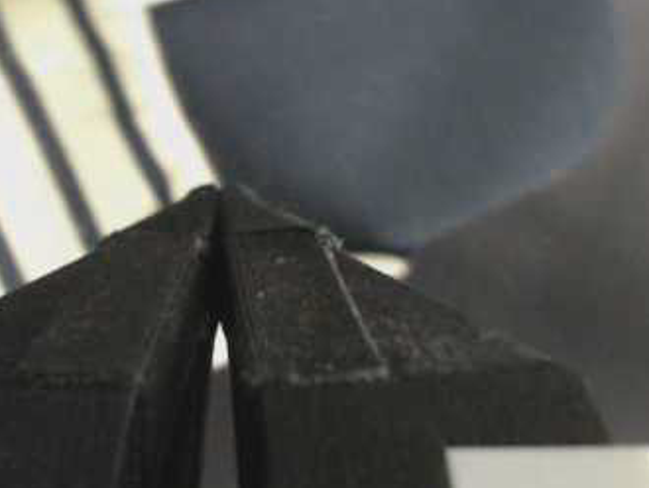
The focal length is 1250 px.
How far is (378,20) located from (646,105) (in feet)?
0.293

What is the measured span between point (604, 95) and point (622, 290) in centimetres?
5.6

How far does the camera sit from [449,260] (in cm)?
33.4

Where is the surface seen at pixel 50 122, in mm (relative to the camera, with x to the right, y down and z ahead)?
(-62, -27, 282)

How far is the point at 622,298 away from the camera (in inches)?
13.88

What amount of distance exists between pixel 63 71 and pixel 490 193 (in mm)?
114

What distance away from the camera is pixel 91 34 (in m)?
0.281

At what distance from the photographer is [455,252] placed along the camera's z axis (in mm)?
335

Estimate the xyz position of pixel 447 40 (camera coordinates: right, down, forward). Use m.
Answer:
(0.031, -0.051, 0.315)

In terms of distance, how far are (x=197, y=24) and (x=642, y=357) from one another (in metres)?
0.156

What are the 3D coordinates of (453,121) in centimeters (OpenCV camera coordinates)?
(3.2, -3.1, 31.7)

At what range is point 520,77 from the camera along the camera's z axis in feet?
1.059

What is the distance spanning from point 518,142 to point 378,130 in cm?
3.9

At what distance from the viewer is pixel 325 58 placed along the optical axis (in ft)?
1.001

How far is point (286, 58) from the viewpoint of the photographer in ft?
0.992

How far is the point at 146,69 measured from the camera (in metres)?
0.289

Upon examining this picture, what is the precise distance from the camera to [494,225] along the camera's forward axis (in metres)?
0.338
